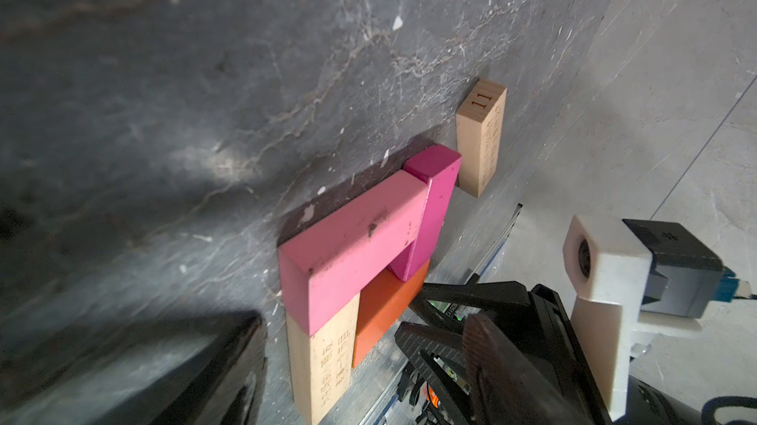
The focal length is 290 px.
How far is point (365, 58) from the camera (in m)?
0.082
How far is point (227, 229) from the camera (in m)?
0.070
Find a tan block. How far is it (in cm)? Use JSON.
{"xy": [479, 115], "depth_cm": 14.0}
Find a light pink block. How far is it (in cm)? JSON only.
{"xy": [339, 254], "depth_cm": 8.7}
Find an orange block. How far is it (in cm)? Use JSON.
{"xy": [389, 294], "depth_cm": 14.2}
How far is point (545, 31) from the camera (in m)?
0.208
